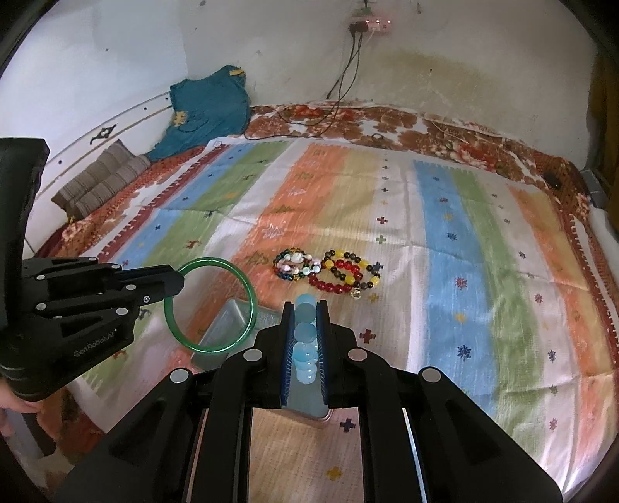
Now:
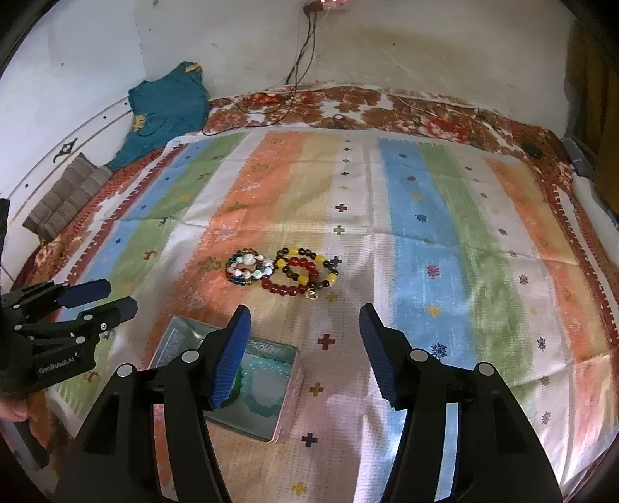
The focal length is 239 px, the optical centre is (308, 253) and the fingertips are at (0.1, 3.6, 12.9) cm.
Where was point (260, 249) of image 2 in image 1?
[307, 250]
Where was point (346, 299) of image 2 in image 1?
[386, 300]
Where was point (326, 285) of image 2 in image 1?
[370, 286]
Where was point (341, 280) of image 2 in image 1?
[382, 284]
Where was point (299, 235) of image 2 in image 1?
[344, 240]
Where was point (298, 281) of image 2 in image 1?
[345, 281]
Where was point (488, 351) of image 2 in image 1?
[505, 357]
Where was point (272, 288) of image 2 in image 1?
[319, 285]
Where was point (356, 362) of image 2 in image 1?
[393, 356]
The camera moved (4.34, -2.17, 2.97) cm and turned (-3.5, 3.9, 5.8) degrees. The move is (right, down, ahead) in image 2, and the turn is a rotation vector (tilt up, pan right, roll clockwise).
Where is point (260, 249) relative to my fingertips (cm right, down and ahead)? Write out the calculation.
In image 1: (307, 250)
Lens distortion: small
Without the rotation = (307, 250) rotated by (3.5, -3.9, -5.8) degrees = (290, 236)
Shift in x = 290 - 260 = 30 px
Pixels from centre = 290 - 308 = -18 px
Depth = (focal length * move right - pixels from centre * move ahead) / shift = (239 * 4.34 - (-18) * 2.97) / 30 = (1037.26 - (-53.46)) / 30 = 1090.72 / 30 = 36.4 cm
Right of the camera: about -7.5 cm
Down from the camera: about -0.6 cm
From the fingertips = (right, down, depth) - fingertips = (-7.5, -0.6, 36.4) - (0.1, 3.6, 12.9) = (-7.6, -4.2, 23.5) cm
Between the fingers? no
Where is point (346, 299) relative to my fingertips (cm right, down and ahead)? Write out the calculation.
In image 1: (386, 300)
Lens distortion: too large to triangulate
Depth by eye: about 28.9 cm
Right of the camera = (x - centre x) * depth / focal length = (346 - 308) * 28.9 / 239 = 4.6 cm
Down from the camera = (y - centre y) * depth / focal length = (299 - 253) * 28.9 / 239 = 5.6 cm
From the fingertips = (right, down, depth) - fingertips = (4.6, 5.6, 28.9) - (0.1, 3.6, 12.9) = (4.5, 2.0, 16.0) cm
Between the fingers? no
